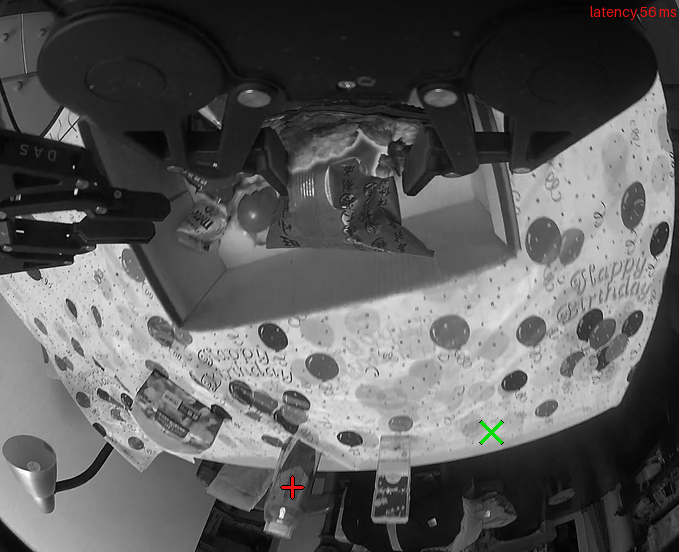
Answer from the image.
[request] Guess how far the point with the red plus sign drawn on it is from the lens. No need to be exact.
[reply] 40 centimetres.
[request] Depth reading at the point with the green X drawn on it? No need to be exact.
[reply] 42 centimetres.
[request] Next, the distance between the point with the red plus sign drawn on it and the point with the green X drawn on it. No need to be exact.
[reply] 33 centimetres.
